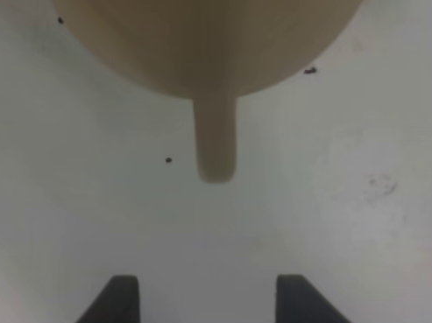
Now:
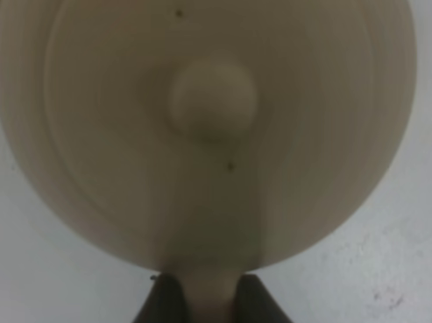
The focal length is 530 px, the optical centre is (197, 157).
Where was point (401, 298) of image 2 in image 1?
[394, 183]
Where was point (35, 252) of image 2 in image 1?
[59, 131]
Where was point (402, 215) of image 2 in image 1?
[398, 101]
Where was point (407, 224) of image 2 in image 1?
[403, 110]
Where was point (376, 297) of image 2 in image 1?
[371, 182]
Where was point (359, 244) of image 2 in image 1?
[357, 129]
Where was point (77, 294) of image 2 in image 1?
[96, 174]
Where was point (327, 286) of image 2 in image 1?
[326, 170]
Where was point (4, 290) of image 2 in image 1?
[30, 168]
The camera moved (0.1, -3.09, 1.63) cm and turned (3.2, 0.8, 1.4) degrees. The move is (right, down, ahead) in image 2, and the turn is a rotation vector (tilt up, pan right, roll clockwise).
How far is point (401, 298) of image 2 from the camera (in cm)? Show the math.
Same point in image 1: (394, 183)
Lens distortion: small
Without the rotation = (394, 183) rotated by (-3.2, -0.8, -1.4) degrees = (387, 208)
Disparity in y = 208 - 298 = -90 px
Pixels from centre = 208 - 157 = 51 px
Depth = (focal length × move down - pixels from centre × move ahead) / disparity = (530 × (-3.09) - 51 × 1.63) / (-90) = (-1637.7 - 83.13) / (-90) = -1720.83 / (-90) = 19.1 cm
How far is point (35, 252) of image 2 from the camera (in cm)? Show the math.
Same point in image 1: (59, 131)
Lens distortion: small
Without the rotation = (59, 131) rotated by (-3.2, -0.8, -1.4) degrees = (51, 164)
Disparity in y = 164 - 252 = -88 px
Pixels from centre = 164 - 157 = 7 px
Depth = (focal length × move down - pixels from centre × move ahead) / disparity = (530 × (-3.09) - 7 × 1.63) / (-88) = (-1637.7 - 11.41) / (-88) = -1649.11 / (-88) = 18.7 cm
